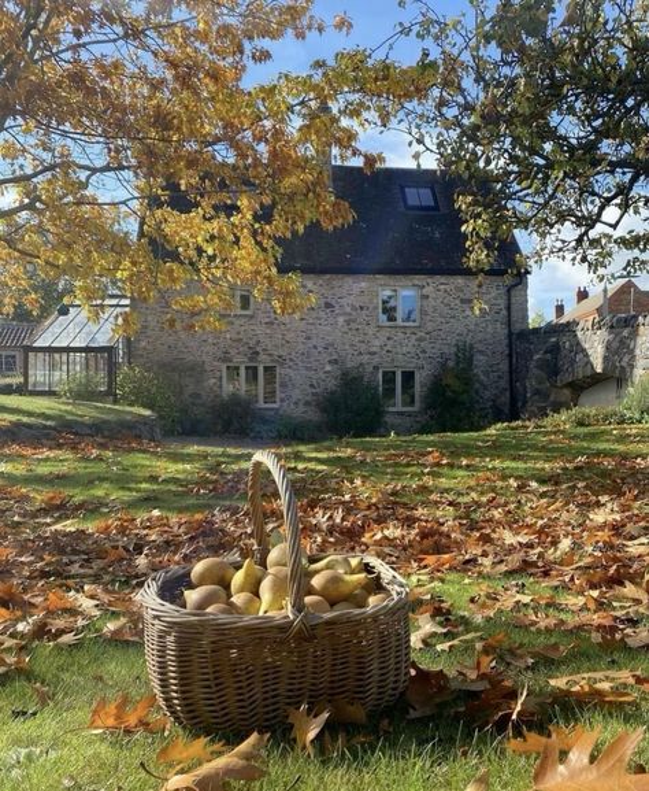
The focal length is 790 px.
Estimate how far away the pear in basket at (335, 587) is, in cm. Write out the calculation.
Edges: (309, 583), (368, 583)
True size: about 19.4 cm
Apparent size = 368 - 309 = 59 px
Depth = focal length * true size / apparent size = 790 * 19.4 / 59 = 259.8 cm
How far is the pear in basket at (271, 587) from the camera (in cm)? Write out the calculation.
Edges: (274, 566), (274, 611)
True size: about 14.2 cm
Apparent size = 611 - 566 = 45 px
Depth = focal length * true size / apparent size = 790 * 14.2 / 45 = 249.3 cm
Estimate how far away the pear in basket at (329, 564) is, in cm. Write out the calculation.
Edges: (307, 569), (351, 567)
True size: about 15.7 cm
Apparent size = sqrt((351 - 307)^2 + (569 - 567)^2) = 44 px
Depth = focal length * true size / apparent size = 790 * 15.7 / 44 = 281.9 cm
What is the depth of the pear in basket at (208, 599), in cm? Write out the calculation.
Edges: (184, 603), (226, 591)
True size: about 13.9 cm
Apparent size = sqrt((226 - 184)^2 + (603 - 591)^2) = 44 px
Depth = focal length * true size / apparent size = 790 * 13.9 / 44 = 249.6 cm
